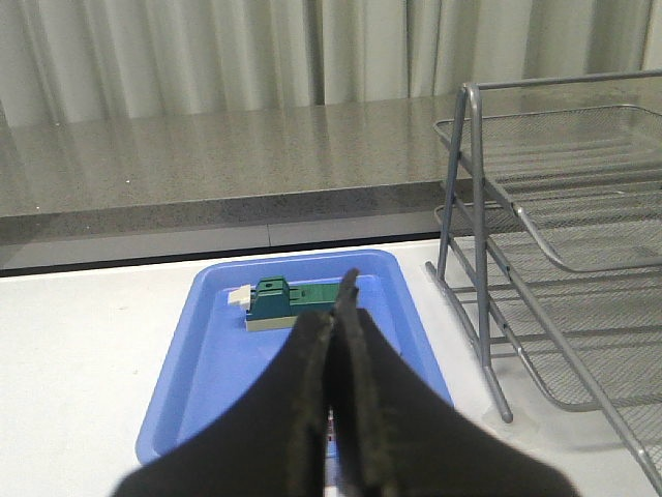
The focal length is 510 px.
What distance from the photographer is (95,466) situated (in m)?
0.43

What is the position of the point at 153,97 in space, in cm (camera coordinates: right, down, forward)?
(-41.7, -30.3, 119.8)

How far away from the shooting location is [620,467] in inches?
15.64

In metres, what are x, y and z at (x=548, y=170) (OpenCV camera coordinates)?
(0.228, -0.061, 0.540)

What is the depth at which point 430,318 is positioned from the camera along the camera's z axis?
1.896 ft

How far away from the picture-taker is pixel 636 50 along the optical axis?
1214mm

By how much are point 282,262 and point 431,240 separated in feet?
0.76

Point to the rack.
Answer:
[579,260]

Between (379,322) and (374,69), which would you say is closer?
(379,322)

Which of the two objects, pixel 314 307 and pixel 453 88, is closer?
pixel 314 307

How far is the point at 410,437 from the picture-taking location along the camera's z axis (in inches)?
2.49

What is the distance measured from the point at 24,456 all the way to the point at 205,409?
0.502ft

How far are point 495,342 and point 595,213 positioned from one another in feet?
0.51

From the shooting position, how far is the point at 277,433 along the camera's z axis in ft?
0.21

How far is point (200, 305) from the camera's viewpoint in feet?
1.94

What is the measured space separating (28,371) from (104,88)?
84.6 centimetres

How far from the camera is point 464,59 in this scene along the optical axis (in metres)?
1.22

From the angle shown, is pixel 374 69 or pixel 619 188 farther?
pixel 374 69

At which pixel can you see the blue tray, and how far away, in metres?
(208,353), 0.541 metres
